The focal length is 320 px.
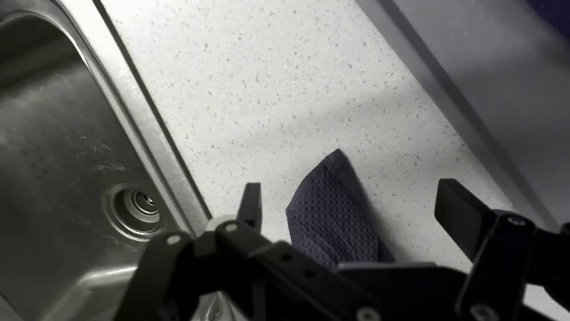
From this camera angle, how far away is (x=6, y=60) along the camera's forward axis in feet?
1.210

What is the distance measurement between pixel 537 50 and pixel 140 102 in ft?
1.107

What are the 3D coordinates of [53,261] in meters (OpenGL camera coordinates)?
(-0.434, -0.194, -0.602)

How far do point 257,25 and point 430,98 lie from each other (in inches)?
6.10

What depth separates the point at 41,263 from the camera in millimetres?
587

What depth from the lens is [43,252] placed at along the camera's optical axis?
0.599 metres

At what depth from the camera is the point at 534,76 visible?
248mm

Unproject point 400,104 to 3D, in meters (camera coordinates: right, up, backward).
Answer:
(0.095, 0.044, -0.275)

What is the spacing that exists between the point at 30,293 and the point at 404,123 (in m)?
0.644

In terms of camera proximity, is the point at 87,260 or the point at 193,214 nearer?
the point at 193,214

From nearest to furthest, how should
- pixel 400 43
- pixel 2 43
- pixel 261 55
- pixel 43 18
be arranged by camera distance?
pixel 400 43 < pixel 261 55 < pixel 43 18 < pixel 2 43

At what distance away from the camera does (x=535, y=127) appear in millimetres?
263

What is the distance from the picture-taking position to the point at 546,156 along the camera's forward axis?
270mm

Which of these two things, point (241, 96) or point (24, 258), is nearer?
point (241, 96)

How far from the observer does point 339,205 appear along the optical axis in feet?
0.944

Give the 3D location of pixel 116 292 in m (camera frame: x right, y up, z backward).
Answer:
(-0.305, -0.241, -0.580)

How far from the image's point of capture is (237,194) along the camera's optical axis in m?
0.342

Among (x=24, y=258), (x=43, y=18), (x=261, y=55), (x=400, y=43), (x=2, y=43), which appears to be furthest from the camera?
(x=24, y=258)

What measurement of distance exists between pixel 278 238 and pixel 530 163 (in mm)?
244

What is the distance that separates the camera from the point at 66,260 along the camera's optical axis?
0.607 m

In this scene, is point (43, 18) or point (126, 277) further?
point (126, 277)

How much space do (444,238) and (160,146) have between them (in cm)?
29.9

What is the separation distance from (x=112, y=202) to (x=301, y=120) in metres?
0.430
